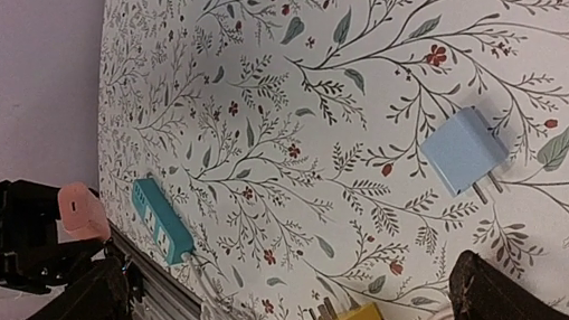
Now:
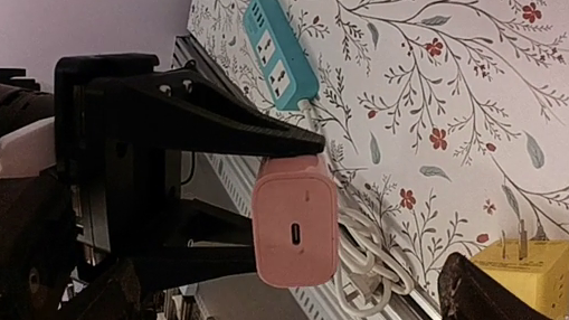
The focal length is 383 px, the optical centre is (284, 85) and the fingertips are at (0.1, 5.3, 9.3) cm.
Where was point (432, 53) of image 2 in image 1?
[247, 197]
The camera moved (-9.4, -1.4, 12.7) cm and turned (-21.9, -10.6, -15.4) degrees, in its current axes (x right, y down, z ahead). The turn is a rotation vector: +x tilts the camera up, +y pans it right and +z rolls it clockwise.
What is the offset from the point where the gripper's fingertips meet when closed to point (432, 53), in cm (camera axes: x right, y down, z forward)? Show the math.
Same point in image 1: (247, 197)
Lens distortion: too large to triangulate
Depth ≈ 29.6 cm
Right of the camera ≈ 12.0 cm
Down from the camera ≈ -2.6 cm
Offset = (right, down, depth) - fingertips = (12.0, -2.6, 29.6) - (0.1, 5.3, 9.3) = (11.9, -7.9, 20.3) cm
Between the fingers? no
